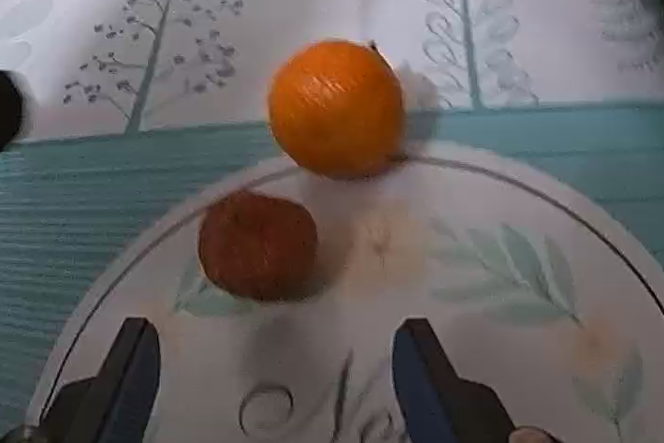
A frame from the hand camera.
Is a finger opening of 2 cm too small for the round orange at (337,107)?
=> Yes
Is the width of the small wrinkled reddish-brown fruit at (257,245) smaller than 2 cm?
=> No
how far and which way, in camera directions (left/right, up/down, forward/back), is the small wrinkled reddish-brown fruit at (257,245) from the round orange at (337,107)?
=> 2.1 cm left, then 3.6 cm down, then 0.9 cm back
Which way, left or right, should the round leaf-printed emblem be dragged across the image to reach the round orange at (337,107)?
=> Left
With respect to the picture, does the round orange at (337,107) head down or up to reach the round leaf-printed emblem?
=> Down
